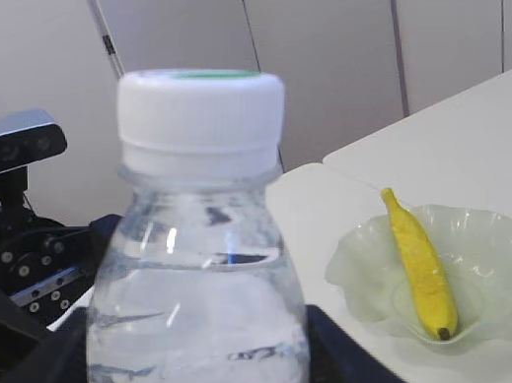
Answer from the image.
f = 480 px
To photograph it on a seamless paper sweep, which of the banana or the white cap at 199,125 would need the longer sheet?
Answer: The banana.
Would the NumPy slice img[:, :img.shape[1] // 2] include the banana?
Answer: No.
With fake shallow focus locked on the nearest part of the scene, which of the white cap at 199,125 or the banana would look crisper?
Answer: The white cap.
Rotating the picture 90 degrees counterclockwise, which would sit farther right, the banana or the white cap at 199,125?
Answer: The banana.
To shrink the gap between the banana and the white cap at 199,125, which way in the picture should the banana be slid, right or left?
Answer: Left.
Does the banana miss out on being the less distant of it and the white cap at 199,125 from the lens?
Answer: Yes.
